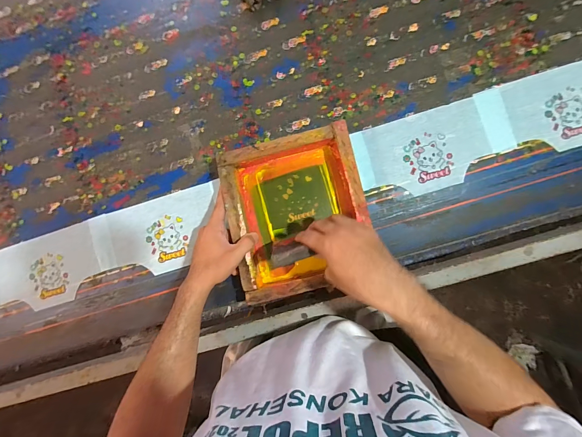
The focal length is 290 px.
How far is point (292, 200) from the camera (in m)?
0.460
